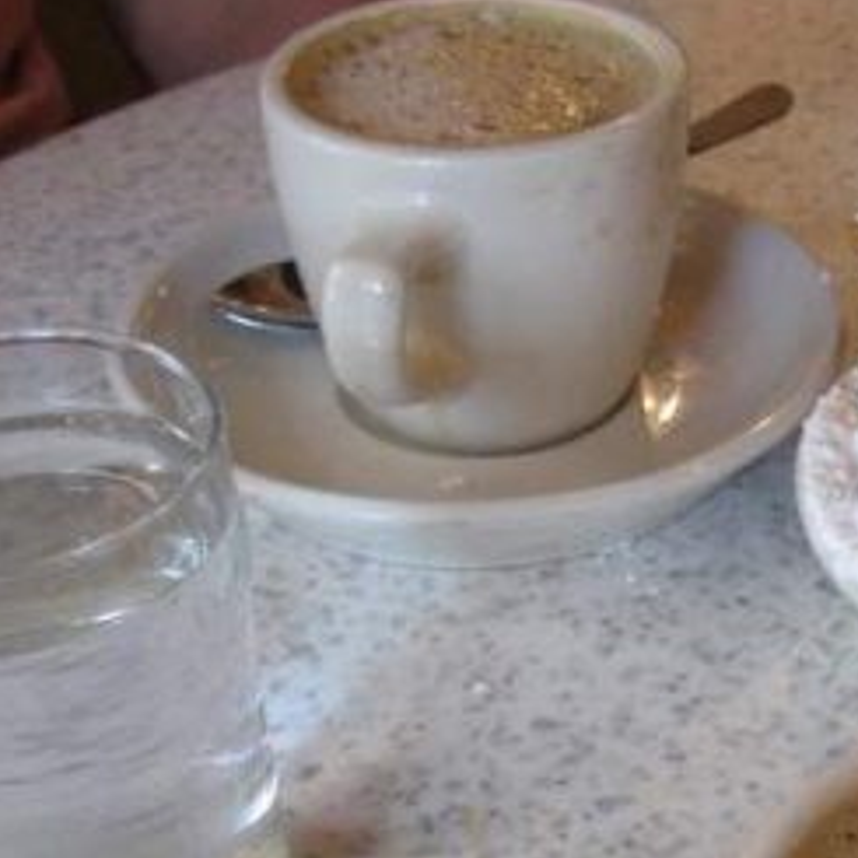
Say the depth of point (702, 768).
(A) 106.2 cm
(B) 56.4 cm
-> B
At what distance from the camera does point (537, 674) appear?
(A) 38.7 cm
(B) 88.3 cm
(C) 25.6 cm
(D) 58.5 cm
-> D
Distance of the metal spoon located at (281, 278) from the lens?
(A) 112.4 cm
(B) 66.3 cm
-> B
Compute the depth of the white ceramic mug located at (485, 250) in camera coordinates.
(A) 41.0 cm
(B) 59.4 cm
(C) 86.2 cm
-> B
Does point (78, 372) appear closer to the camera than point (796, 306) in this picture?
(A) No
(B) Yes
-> B
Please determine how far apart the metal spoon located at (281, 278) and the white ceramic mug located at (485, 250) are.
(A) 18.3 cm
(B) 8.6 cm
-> B
